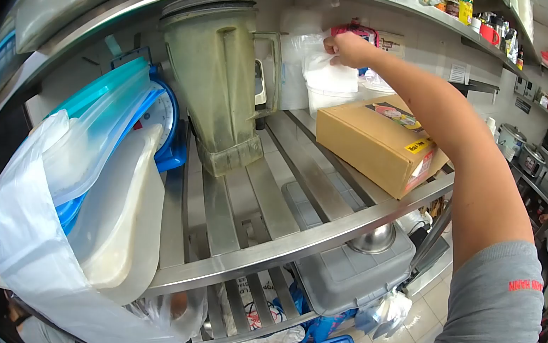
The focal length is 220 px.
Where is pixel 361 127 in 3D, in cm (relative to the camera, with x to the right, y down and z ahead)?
(13.7, -7.1, 32.2)

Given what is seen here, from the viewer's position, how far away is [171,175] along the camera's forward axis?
0.381 metres

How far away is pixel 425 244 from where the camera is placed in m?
0.552

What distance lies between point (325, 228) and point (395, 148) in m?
0.152

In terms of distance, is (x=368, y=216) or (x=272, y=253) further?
(x=368, y=216)

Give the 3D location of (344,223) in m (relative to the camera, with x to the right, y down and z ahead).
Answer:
(0.092, 0.068, 0.269)

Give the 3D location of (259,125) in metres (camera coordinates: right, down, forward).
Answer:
(-0.033, -0.105, 0.486)

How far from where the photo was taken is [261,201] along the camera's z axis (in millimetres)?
316

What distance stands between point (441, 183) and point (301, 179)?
0.266 metres

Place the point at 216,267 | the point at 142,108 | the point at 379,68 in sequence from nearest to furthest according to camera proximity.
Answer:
the point at 216,267 < the point at 142,108 < the point at 379,68

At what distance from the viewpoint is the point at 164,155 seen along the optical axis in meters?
0.404

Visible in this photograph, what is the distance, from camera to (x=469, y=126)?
18.0cm

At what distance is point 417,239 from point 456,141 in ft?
2.209

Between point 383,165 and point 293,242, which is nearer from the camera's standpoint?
point 293,242

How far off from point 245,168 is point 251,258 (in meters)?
0.180

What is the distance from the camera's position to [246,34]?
0.835 feet

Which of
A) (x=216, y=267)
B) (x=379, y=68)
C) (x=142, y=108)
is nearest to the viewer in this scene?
(x=216, y=267)

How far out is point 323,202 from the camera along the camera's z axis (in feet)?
0.997

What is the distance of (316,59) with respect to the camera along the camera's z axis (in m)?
0.449

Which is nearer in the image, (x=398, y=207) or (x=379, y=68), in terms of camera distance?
(x=398, y=207)

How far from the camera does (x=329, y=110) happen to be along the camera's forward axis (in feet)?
1.241

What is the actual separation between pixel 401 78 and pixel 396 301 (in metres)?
0.824

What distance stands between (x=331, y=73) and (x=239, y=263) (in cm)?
45.8
